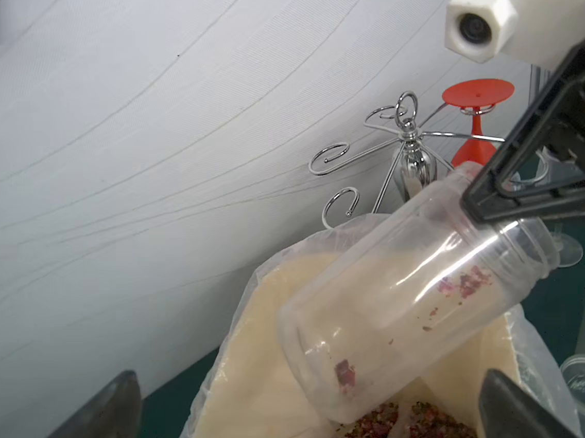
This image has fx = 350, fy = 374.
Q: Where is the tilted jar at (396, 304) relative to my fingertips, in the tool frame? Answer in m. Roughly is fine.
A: 0.04 m to the right; 0.03 m down; 0.06 m forward
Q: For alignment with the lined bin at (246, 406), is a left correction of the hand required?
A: yes
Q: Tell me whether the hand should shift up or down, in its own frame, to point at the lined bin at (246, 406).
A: down
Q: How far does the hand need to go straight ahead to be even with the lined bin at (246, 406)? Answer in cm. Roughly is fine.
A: 11 cm
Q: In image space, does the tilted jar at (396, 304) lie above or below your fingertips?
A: above
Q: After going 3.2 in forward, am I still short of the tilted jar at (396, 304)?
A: no
